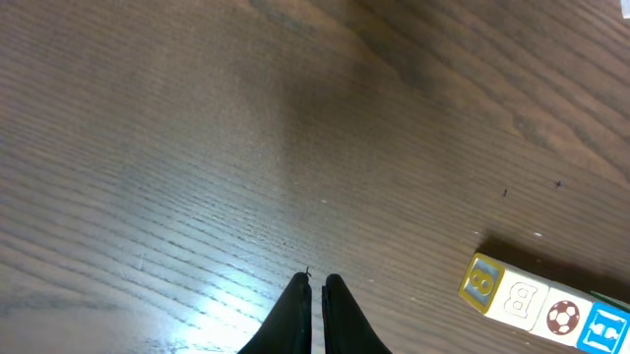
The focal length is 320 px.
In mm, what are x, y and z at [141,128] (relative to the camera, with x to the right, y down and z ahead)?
(-96, -27, 174)

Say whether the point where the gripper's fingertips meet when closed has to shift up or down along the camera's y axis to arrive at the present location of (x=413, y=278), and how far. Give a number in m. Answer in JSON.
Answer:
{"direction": "down", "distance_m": 0.030}

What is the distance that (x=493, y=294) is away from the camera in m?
0.178

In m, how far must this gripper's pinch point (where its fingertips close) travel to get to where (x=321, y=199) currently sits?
0.097

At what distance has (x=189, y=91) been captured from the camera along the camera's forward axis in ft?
0.574

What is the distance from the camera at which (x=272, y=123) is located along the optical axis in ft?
0.598

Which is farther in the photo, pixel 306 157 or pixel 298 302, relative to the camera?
pixel 306 157

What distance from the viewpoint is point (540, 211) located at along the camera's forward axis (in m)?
0.209

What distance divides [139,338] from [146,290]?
0.097ft

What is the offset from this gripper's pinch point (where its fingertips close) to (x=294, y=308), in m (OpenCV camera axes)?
(-0.004, -0.005, -0.025)

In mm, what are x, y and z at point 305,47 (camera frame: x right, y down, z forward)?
(-6, -74, 181)

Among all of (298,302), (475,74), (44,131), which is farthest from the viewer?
(475,74)

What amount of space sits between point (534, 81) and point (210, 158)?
20.4cm

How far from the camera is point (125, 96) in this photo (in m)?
0.171

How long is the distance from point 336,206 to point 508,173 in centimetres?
11.4

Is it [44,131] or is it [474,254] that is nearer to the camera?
[44,131]

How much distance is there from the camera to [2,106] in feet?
0.538

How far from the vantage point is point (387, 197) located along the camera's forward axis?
0.195 m

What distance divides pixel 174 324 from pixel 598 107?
29.9cm

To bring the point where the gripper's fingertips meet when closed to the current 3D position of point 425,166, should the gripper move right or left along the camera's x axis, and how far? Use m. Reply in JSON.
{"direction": "right", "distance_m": 0.068}

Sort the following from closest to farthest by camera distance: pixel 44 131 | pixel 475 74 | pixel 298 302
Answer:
1. pixel 298 302
2. pixel 44 131
3. pixel 475 74

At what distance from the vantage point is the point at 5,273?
171 mm

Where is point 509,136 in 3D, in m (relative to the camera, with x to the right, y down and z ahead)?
(0.122, -0.026, 0.201)

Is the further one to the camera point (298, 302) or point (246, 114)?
point (246, 114)

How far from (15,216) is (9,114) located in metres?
0.054

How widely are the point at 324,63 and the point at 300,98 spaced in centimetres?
2.4

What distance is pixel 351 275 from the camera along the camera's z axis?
19.6 centimetres
